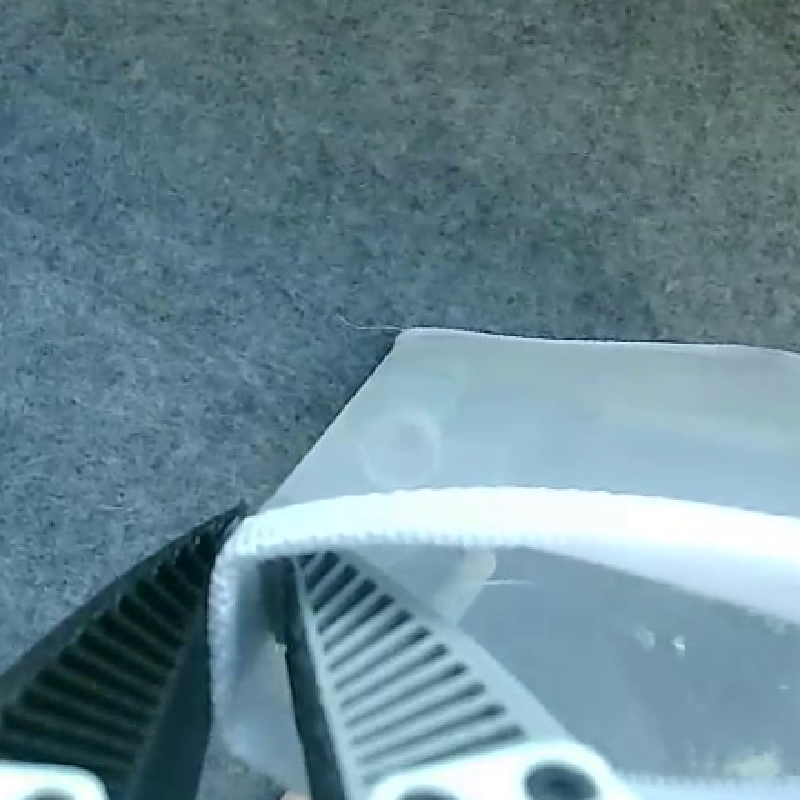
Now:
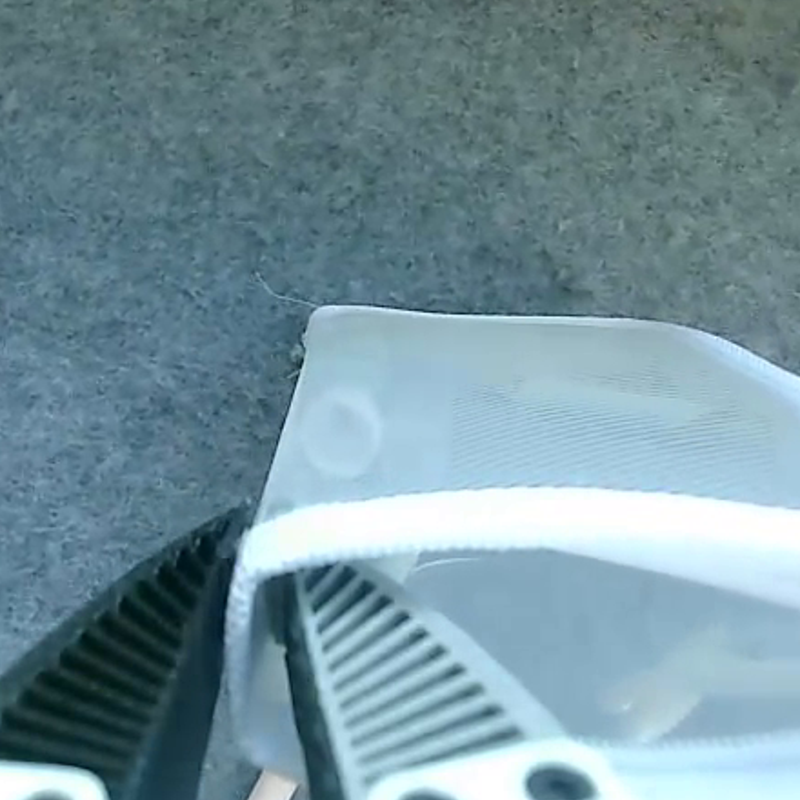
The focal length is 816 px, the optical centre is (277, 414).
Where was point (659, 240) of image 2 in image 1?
[763, 315]
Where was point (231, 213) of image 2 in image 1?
[341, 220]
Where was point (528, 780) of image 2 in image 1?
on the gripper
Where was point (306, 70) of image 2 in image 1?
[437, 86]
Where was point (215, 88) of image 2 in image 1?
[344, 90]
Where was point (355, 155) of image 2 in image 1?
[474, 180]
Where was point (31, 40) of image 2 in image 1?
[166, 11]
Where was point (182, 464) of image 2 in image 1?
[257, 464]
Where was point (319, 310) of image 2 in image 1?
[409, 330]
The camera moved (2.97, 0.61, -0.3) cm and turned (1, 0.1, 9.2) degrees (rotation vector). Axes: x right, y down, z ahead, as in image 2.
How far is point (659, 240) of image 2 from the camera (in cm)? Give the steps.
In image 1: (763, 315)
Lens distortion: small
With the camera's turn undone = (763, 315) rotated by (-1, -0.1, -9.2) degrees = (739, 254)
Parallax in x = 739 - 659 = 80 px
Pixels from centre = 739 - 277 = 462 px
Depth = (focal length × move right - pixels from centre × move ahead) / parallax = (816 × 2.97 - 462 × (-0.3)) / 80 = (2423.52 - (-138.6)) / 80 = 2562.12 / 80 = 32.0 cm
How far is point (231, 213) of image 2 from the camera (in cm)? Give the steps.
In image 1: (341, 220)
Lens distortion: small
With the camera's turn undone = (341, 220) rotated by (-1, -0.1, -9.2) degrees = (309, 227)
Parallax in x = 309 - 231 = 78 px
Pixels from centre = 309 - 277 = 32 px
Depth = (focal length × move right - pixels from centre × move ahead) / parallax = (816 × 2.97 - 32 × (-0.3)) / 78 = (2423.52 - (-9.6)) / 78 = 2433.12 / 78 = 31.2 cm
